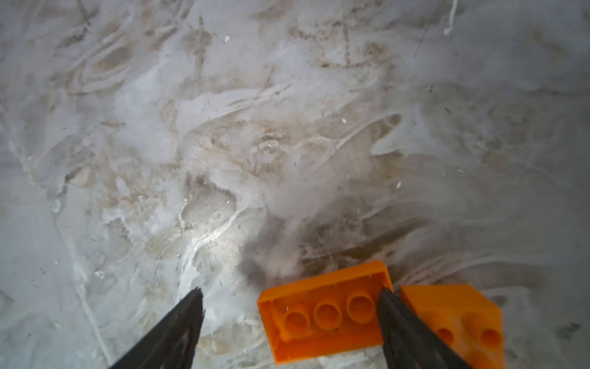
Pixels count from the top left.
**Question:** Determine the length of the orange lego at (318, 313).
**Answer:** I'd put the orange lego at (318, 313) at 2.1 in.

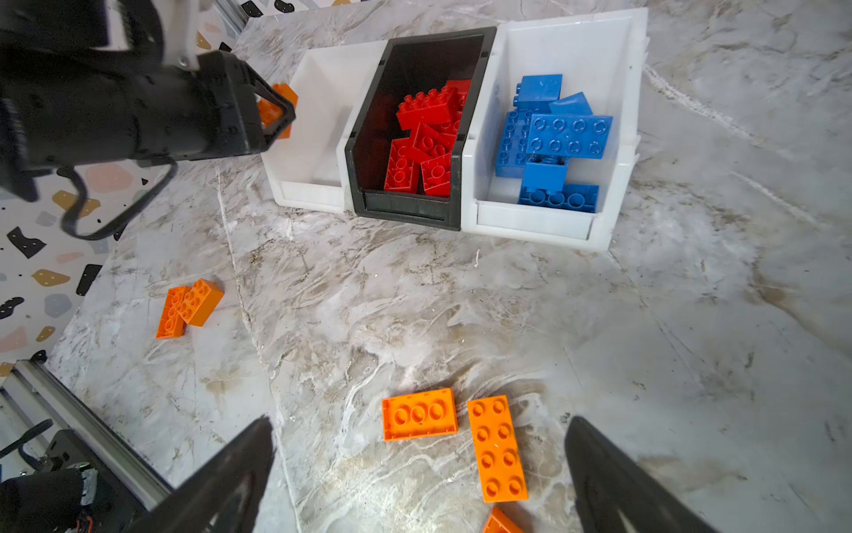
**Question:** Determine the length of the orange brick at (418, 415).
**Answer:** I'd put the orange brick at (418, 415) at 2.5 in.

